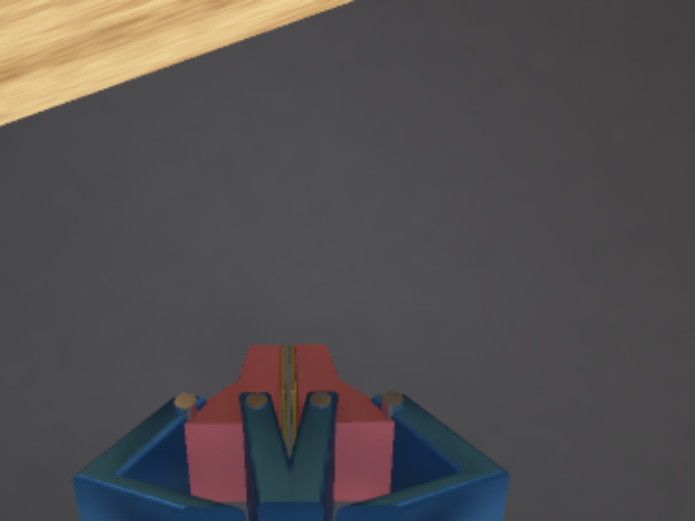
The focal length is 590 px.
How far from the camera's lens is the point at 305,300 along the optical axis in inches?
6.59

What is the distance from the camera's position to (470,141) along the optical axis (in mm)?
169

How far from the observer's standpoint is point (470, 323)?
179 mm

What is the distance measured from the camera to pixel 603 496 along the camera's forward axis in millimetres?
198

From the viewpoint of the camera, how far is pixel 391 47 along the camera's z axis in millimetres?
160

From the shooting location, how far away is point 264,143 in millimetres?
157
